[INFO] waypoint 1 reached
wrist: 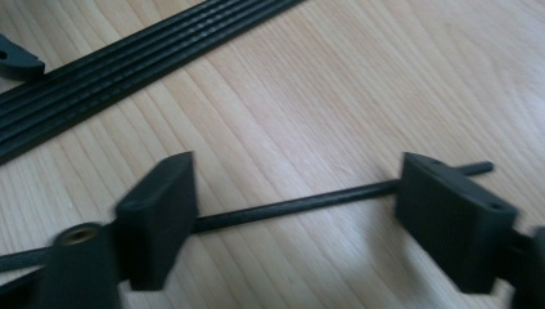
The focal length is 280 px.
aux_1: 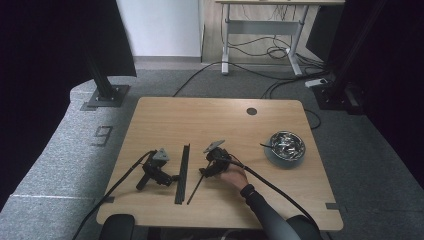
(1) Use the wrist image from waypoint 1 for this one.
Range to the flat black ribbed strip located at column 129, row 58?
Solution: 12.2 centimeters
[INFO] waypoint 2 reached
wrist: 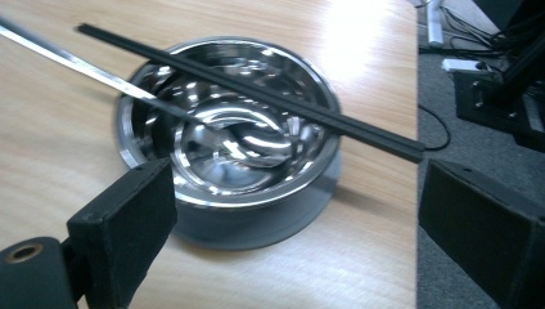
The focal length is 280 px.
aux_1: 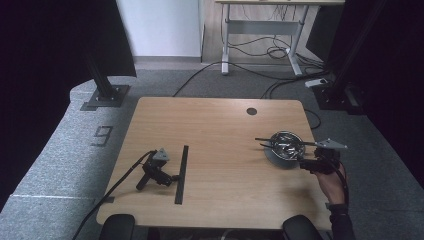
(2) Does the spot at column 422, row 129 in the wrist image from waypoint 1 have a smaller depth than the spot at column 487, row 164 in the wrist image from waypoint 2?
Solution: Yes
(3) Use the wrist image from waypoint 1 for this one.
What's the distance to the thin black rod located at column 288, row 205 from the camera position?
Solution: 10.2 centimeters
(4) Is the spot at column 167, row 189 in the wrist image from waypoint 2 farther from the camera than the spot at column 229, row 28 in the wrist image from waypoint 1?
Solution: No
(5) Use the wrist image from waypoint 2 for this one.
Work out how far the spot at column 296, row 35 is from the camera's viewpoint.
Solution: 30.3 centimeters
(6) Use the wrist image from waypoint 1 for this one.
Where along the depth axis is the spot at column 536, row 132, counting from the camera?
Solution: 11.3 centimeters
